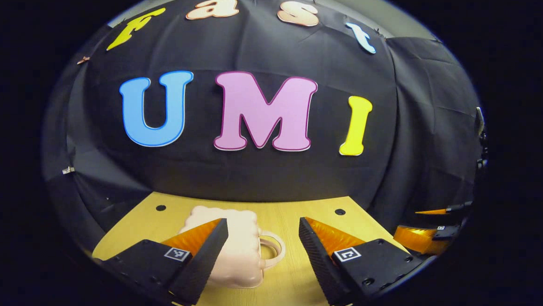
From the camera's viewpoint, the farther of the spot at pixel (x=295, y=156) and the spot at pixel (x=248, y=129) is the spot at pixel (x=295, y=156).
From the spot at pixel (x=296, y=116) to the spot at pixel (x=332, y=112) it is 16.2 cm.
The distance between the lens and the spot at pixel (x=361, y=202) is 77.6 cm.
